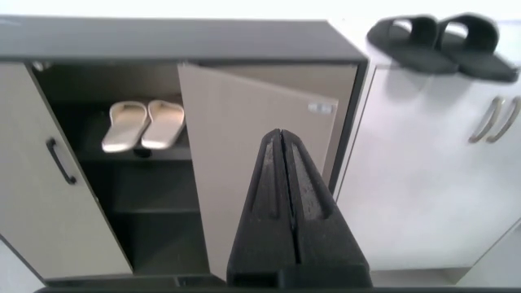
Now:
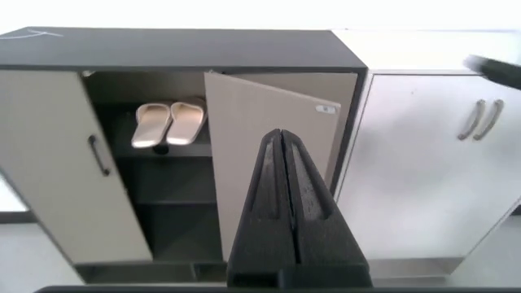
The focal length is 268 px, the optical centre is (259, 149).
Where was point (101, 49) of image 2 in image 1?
[60, 38]
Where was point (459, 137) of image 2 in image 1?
[471, 138]
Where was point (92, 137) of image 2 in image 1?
[51, 141]
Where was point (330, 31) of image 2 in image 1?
[326, 21]
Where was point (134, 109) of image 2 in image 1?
[108, 108]
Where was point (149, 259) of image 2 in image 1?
[128, 273]
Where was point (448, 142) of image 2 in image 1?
[459, 145]
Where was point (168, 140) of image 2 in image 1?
[144, 143]
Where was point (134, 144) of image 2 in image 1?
[105, 148]
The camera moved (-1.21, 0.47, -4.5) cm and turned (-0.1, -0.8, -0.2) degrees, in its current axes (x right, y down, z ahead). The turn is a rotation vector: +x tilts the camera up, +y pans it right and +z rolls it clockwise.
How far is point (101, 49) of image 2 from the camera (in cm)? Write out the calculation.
In image 1: (60, 38)
Lens distortion: small
With the camera's turn undone = (60, 38) rotated by (0.1, 0.8, 0.2) degrees = (66, 38)
Shift in x = 66 − 101 = -35 px
Pixels from centre = 66 − 259 = -193 px
Depth = (focal length × move right − pixels from centre × move ahead) / shift = (268 × (-1.21) − (-193) × (-4.5)) / (-35) = (-324.28 − 868.5) / (-35) = -1192.78 / (-35) = 34.1 cm
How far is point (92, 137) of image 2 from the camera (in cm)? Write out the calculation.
In image 1: (51, 141)
Lens distortion: small
With the camera's turn undone = (51, 141) rotated by (0.1, 0.8, 0.2) degrees = (57, 140)
Shift in x = 57 − 92 = -35 px
Pixels from centre = 57 − 259 = -202 px
Depth = (focal length × move right − pixels from centre × move ahead) / shift = (268 × (-1.21) − (-202) × (-4.5)) / (-35) = (-324.28 − 909) / (-35) = -1233.28 / (-35) = 35.2 cm
